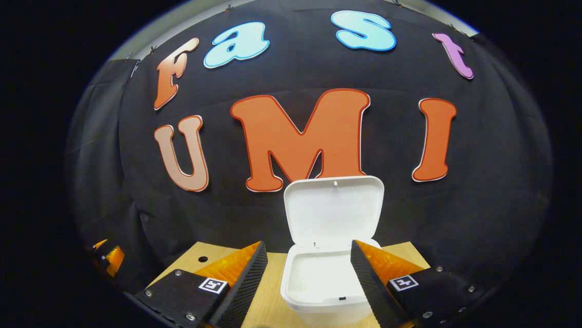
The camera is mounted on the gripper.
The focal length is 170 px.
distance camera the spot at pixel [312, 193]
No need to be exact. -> I'd estimate 31 centimetres.
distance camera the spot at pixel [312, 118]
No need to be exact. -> I'd estimate 41 centimetres.
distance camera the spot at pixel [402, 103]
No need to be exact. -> I'd estimate 35 centimetres.
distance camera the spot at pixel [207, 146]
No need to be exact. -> I'd estimate 48 centimetres.
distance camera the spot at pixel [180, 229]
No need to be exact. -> I'd estimate 65 centimetres.
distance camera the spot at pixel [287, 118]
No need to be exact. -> I'd estimate 41 centimetres.
